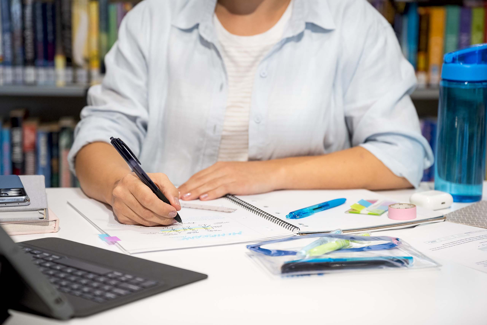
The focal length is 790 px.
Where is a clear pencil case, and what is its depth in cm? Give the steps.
Pixel: (337, 254)
Opposite edges: (250, 254), (438, 264)
Apparent span = √((438 − 250)² + (264 − 254)²) = 188 px
Physical span ≈ 22.3 cm
Distance = focal length × physical span ÷ apparent span = 790 × 22.3 ÷ 188 = 93.7 cm
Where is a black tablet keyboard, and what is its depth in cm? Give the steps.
Pixel: (87, 277)
Opposite edges: (21, 248), (160, 283)
Apparent span = √((160 − 21)² + (283 − 248)²) = 143 px
Physical span ≈ 15.3 cm
Distance = focal length × physical span ÷ apparent span = 790 × 15.3 ÷ 143 = 84.5 cm
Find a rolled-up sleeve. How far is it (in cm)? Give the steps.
Pixel: (386, 106)
Opposite edges: (369, 12), (413, 185)
Apparent span = √((413 − 369)² + (185 − 12)²) = 179 px
Physical span ≈ 32.1 cm
Distance = focal length × physical span ÷ apparent span = 790 × 32.1 ÷ 179 = 141.7 cm
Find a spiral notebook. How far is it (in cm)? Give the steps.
Pixel: (240, 221)
Opposite edges: (88, 221), (442, 216)
Apparent span = √((442 − 88)² + (221 − 216)²) = 354 px
Physical span ≈ 47.9 cm
Distance = focal length × physical span ÷ apparent span = 790 × 47.9 ÷ 354 = 106.9 cm
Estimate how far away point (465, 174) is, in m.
1.217
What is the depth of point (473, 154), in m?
1.198
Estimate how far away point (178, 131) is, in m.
1.484
